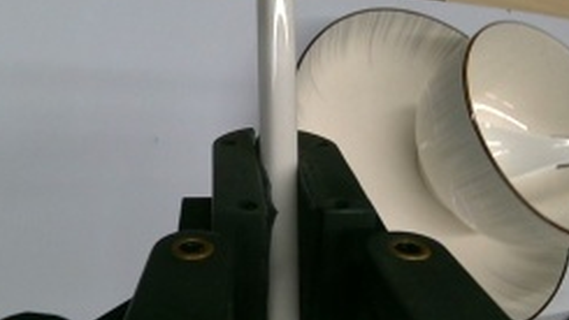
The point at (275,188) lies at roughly 9.6 centimetres from the camera.
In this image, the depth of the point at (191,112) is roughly 25.1 centimetres.
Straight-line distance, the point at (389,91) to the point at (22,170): 20.7 centimetres.
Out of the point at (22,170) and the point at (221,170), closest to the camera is the point at (221,170).
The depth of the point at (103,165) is 21.8 centimetres.
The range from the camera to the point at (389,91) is 30.9 centimetres.
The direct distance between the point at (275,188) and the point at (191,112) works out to 16.4 centimetres.
